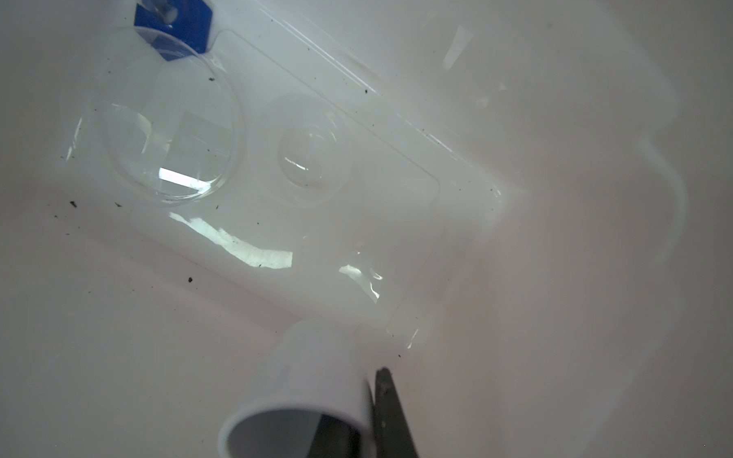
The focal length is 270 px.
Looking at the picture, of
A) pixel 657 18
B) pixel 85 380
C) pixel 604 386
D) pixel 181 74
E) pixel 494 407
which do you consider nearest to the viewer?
pixel 657 18

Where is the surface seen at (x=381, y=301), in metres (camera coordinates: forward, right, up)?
(0.213, 0.011, -0.053)

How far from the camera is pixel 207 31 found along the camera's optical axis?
16.4 centimetres

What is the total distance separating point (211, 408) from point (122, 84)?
221mm

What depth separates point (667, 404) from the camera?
0.098 meters

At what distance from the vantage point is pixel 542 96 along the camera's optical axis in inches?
4.46

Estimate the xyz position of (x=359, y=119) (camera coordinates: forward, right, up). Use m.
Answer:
(0.187, -0.005, 0.070)

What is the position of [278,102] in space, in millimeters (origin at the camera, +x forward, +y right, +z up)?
(178, -58, 77)

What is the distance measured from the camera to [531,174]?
0.552 feet

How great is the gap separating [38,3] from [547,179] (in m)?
0.307

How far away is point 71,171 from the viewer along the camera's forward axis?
0.166m

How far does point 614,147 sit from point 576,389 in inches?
3.83

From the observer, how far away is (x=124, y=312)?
188 mm

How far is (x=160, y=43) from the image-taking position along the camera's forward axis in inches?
6.31

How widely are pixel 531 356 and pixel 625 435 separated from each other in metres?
0.042

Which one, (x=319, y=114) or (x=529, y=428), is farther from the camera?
(x=319, y=114)

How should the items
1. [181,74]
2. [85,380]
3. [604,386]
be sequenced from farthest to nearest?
[85,380]
[181,74]
[604,386]

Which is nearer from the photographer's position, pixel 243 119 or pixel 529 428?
pixel 529 428

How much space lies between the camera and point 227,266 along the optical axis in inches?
7.50

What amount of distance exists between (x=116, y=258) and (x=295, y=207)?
0.124 meters

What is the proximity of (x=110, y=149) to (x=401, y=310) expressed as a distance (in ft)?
0.730

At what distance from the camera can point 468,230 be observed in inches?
8.43
